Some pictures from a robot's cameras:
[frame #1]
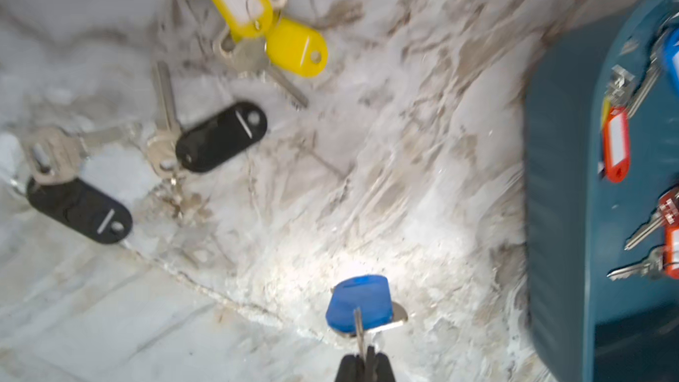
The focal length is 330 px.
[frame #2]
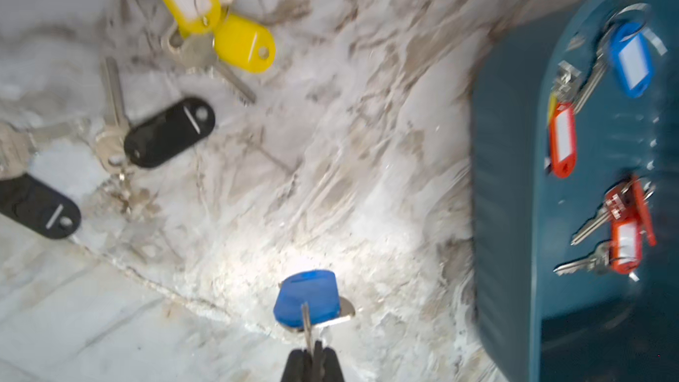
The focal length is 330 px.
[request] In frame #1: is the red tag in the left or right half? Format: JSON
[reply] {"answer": "right"}
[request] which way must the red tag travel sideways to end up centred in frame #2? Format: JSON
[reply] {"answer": "left"}
